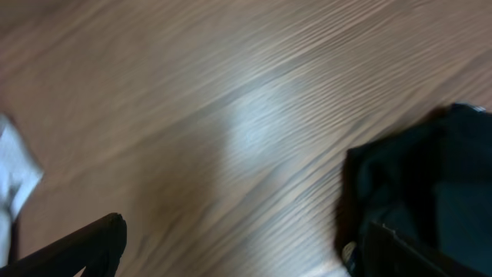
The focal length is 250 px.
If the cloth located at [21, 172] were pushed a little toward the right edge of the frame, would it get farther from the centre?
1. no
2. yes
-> 1. no
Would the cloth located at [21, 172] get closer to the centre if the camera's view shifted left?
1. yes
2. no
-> 1. yes
